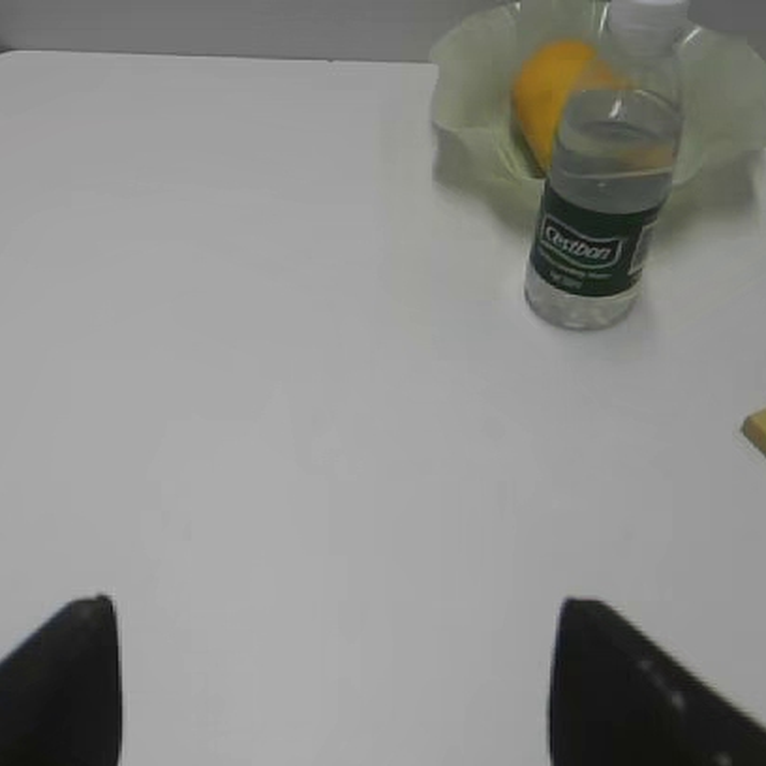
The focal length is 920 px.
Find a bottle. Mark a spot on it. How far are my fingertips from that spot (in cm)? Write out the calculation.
Where the fingertips would meet: pixel (329, 659), depth ≈ 12.0 cm
Bottle: pixel (622, 117), depth ≈ 41.5 cm
Ahead = object depth − fingertip depth = 41.5 − 12.0 = 29.5 cm
Right of the fingertips ≈ 13.6 cm
Down from the fingertips ≈ -16.5 cm
Distance = √(ahead² + right² + down²) = √(29.5² + 13.6² + (-16.5)²) = 36.4 cm
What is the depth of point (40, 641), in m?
0.10
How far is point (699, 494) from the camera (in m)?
0.42
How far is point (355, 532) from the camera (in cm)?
41.0
